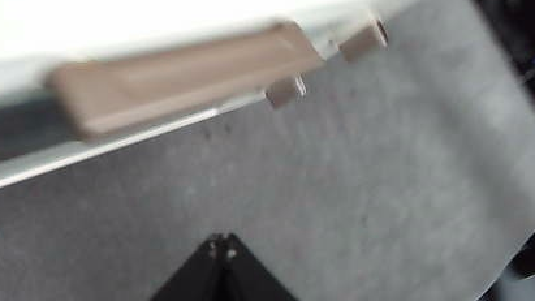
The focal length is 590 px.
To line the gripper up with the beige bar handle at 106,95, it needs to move 3.9 centimetres left.
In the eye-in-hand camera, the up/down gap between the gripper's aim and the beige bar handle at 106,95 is 1.6 centimetres up.
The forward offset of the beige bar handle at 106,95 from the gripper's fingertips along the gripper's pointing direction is 7.9 centimetres.
